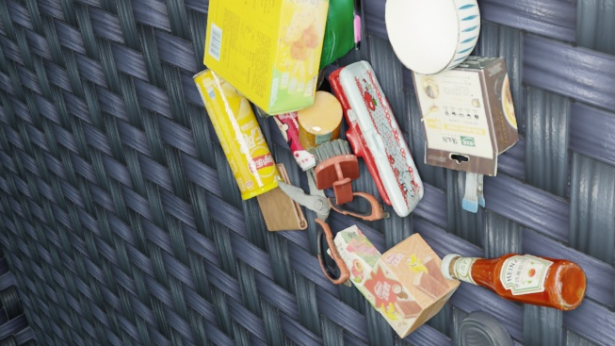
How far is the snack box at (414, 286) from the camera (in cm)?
120.0
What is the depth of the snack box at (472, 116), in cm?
100.0
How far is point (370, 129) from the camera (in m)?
1.086
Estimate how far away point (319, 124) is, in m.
1.138
